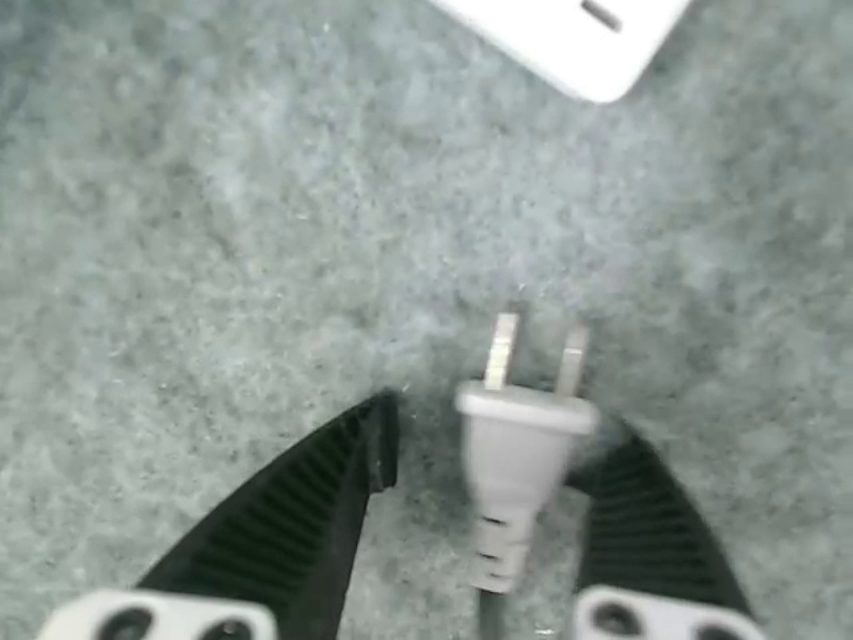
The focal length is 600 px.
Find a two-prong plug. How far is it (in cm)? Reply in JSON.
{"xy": [513, 455], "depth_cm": 11.7}
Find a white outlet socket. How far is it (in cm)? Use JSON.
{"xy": [560, 32], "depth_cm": 7.8}
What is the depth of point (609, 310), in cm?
11.2
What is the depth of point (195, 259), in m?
0.10
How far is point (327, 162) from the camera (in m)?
0.10
